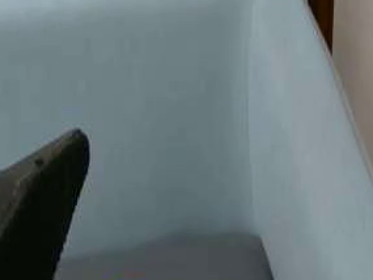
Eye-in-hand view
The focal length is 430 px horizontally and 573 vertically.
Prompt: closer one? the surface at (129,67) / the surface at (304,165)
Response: the surface at (304,165)

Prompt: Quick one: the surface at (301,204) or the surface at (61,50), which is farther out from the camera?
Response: the surface at (61,50)

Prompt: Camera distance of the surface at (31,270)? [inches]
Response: 4in

